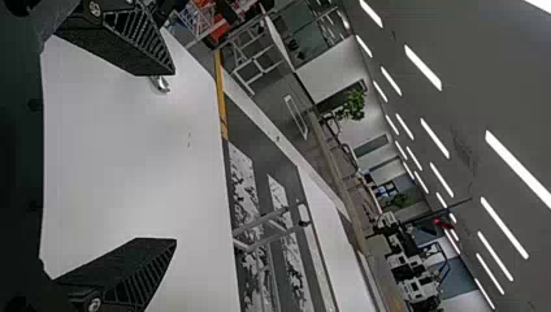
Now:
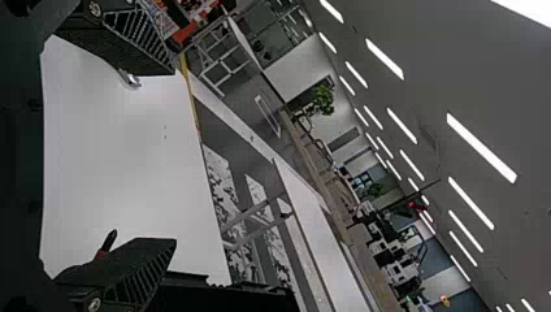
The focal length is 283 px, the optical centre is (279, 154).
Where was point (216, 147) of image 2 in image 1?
[241, 146]
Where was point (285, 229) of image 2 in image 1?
[302, 235]
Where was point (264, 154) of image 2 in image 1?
[289, 155]
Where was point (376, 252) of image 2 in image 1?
[394, 266]
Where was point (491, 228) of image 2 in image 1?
[525, 257]
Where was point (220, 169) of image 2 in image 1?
[243, 168]
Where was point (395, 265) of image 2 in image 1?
[413, 282]
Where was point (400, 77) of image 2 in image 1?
[438, 87]
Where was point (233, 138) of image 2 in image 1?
[259, 137]
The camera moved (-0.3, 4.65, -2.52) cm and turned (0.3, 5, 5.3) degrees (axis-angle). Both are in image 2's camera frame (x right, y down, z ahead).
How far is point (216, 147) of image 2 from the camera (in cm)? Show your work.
Same point in image 1: (241, 146)
Lens distortion: small
Corrected for the turn = (241, 146) rotated by (-0.3, -5, -5.3) degrees = (215, 152)
Parallax in y = 152 - 147 = 5 px, too small to triangulate
Depth by eye ≈ 293.7 cm
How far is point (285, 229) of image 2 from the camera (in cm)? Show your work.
Same point in image 1: (302, 235)
Lens distortion: small
Corrected for the turn = (302, 235) rotated by (-0.3, -5, -5.3) degrees = (285, 235)
Parallax in y = 235 - 229 = 6 px, too small to triangulate
Depth by eye ≈ 339.2 cm
